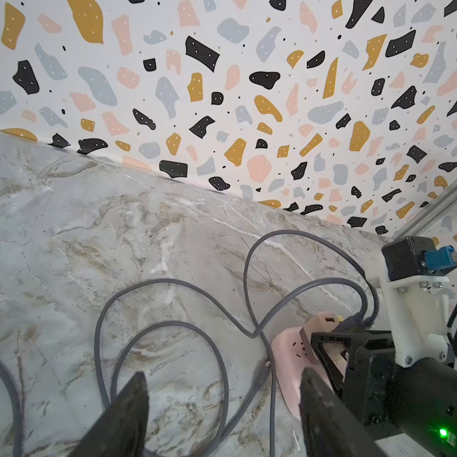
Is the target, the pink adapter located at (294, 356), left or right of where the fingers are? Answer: right
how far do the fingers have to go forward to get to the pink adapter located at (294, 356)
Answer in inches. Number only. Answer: 6.1
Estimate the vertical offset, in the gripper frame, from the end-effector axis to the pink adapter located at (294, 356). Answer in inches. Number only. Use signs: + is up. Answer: -6.8
